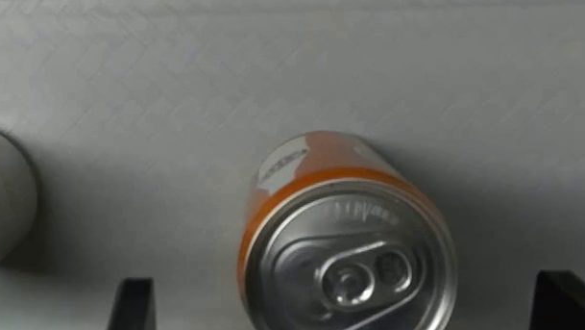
Query: am i right that the spot at 581,294 is further from camera than the spot at 12,243
Return a boolean.
Result: False
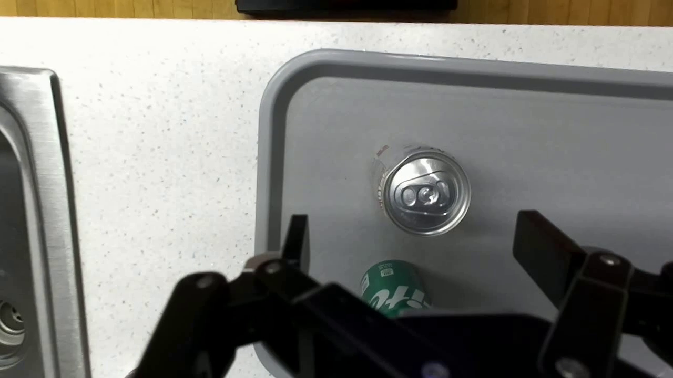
Query: am i right that the spot at 512,21 is further from camera than the grey can at 427,195
Return a boolean.
Result: True
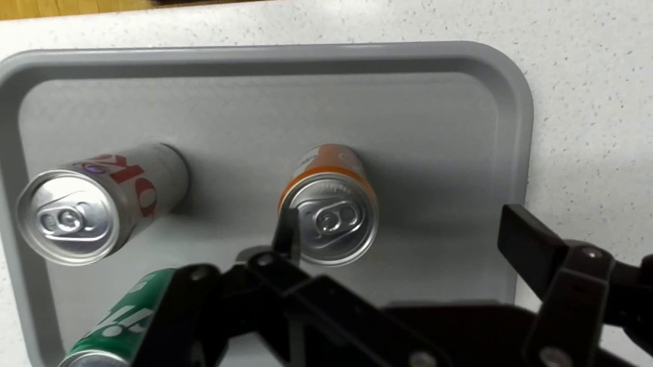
Query: am i right that the green can at 122,318 is further from camera than the spot at 68,85
Return a boolean.
Result: False
